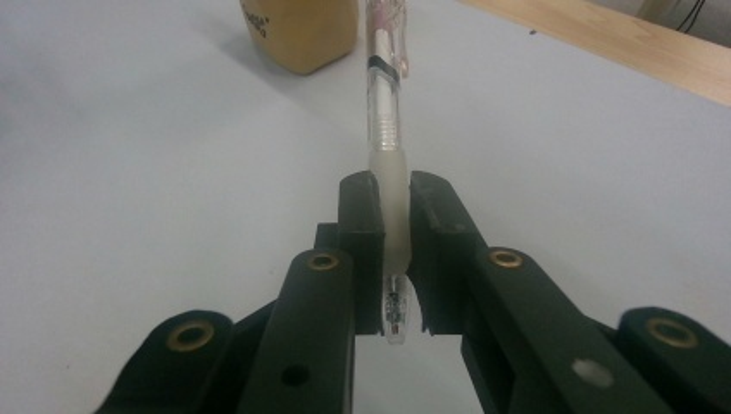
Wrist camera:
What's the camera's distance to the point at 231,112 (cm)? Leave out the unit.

24.2

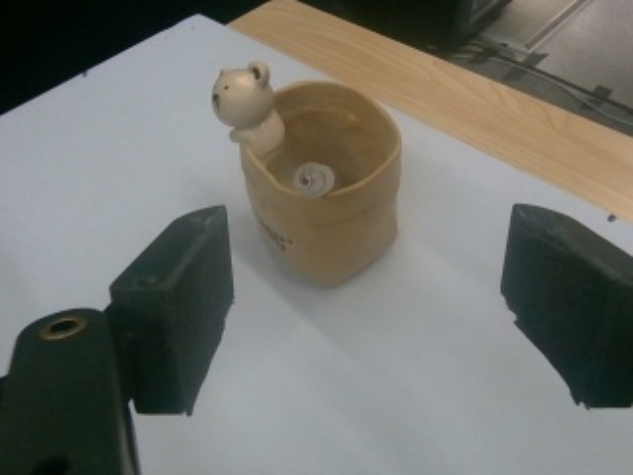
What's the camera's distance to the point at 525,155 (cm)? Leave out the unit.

31.0

